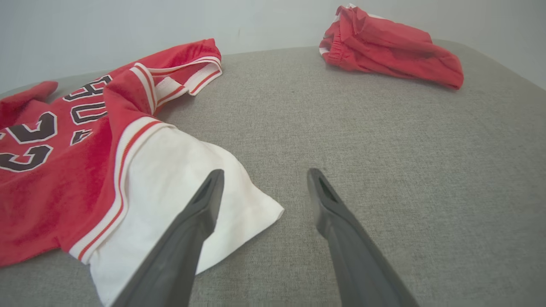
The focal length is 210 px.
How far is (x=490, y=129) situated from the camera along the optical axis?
180 mm

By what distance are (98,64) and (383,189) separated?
0.751m

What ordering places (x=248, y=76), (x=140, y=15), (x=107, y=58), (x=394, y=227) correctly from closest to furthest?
(x=394, y=227)
(x=248, y=76)
(x=140, y=15)
(x=107, y=58)

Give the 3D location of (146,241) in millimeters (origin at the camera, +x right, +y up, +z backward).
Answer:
(-83, -58, -134)

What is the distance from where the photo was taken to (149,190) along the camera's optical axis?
0.138m

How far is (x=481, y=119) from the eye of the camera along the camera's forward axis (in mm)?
191

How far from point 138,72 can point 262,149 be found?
0.431 ft

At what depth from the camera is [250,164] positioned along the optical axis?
17.4 centimetres

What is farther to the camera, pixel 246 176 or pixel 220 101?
pixel 220 101

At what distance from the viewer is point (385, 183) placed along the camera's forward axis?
6.04 inches

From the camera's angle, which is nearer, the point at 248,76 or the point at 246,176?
the point at 246,176

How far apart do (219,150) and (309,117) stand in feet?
0.301

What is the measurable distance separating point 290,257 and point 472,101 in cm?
24.2

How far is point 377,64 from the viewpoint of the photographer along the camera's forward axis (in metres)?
0.244

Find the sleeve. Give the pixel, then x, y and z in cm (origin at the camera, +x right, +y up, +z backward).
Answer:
[178,183], at (-6.6, -2.1, -14.4)

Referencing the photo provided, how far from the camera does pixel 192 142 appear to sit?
160 millimetres

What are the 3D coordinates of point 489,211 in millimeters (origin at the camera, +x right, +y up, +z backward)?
(139, -38, -131)

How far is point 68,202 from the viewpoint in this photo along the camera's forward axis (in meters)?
0.149
